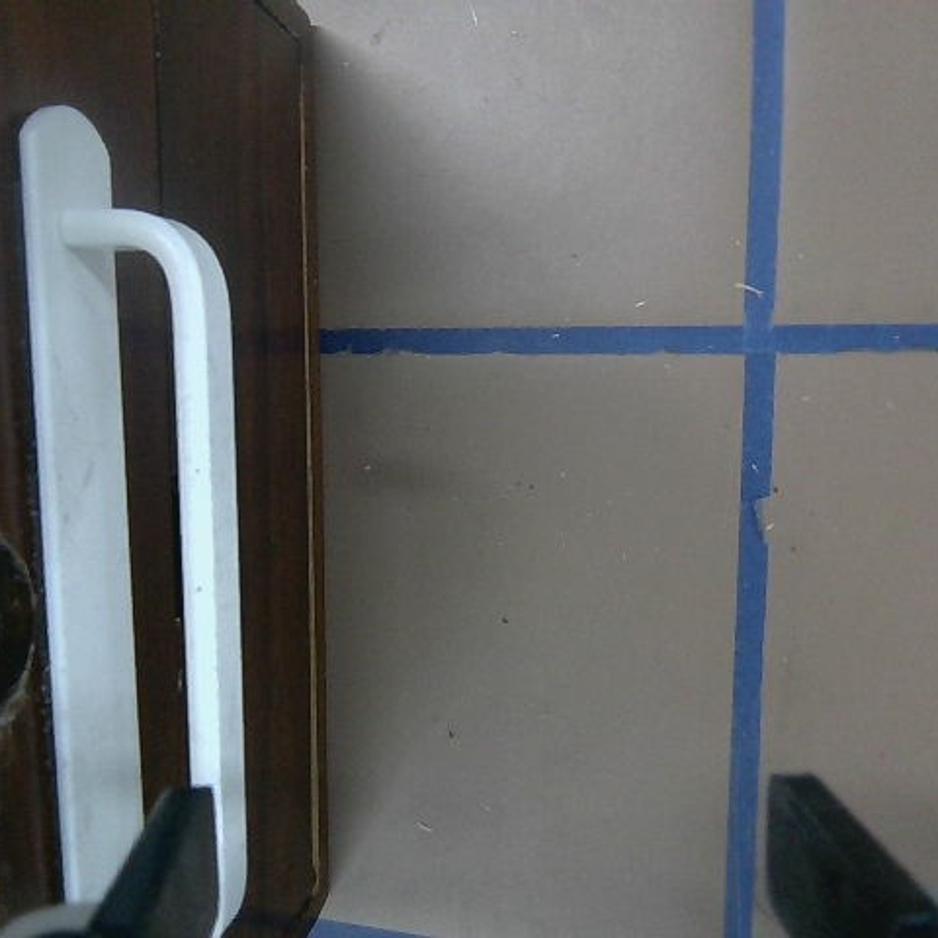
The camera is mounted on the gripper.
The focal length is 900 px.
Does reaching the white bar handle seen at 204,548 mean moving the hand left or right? Left
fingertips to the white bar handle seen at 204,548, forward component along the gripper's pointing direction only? 3.0 centimeters
